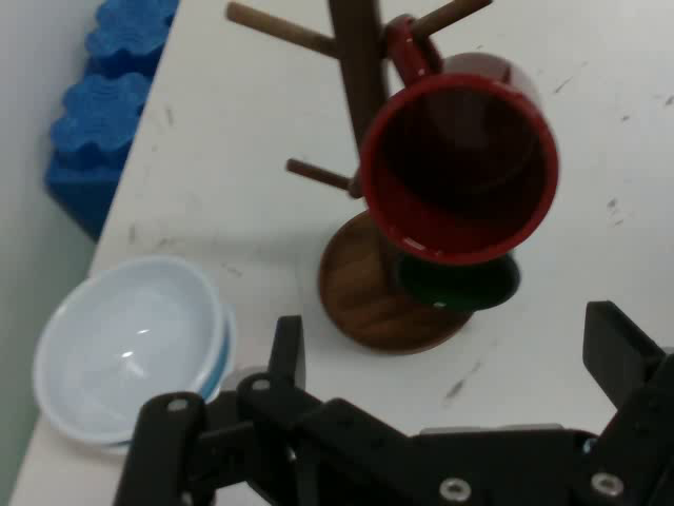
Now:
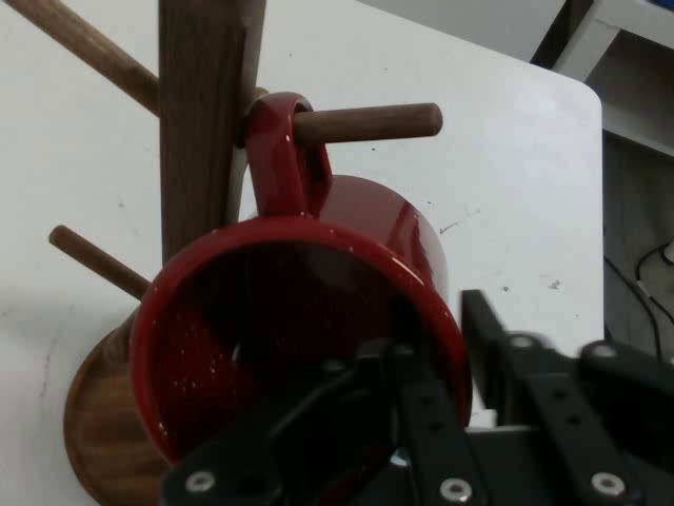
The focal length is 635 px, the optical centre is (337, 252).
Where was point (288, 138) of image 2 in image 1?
[409, 40]
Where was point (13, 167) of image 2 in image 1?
[226, 156]
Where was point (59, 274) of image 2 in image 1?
[282, 215]
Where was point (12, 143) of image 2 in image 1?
[219, 141]
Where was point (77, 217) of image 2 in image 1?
[279, 175]
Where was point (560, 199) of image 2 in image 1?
[658, 28]
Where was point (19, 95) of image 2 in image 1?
[210, 107]
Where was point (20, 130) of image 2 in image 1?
[220, 130]
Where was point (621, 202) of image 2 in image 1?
out of view
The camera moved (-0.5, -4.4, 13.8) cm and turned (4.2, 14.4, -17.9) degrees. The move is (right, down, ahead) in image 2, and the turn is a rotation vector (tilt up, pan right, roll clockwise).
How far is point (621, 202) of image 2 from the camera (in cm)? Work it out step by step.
Match in image 1: out of view, so can't triangulate
Depth by eye: about 135.3 cm
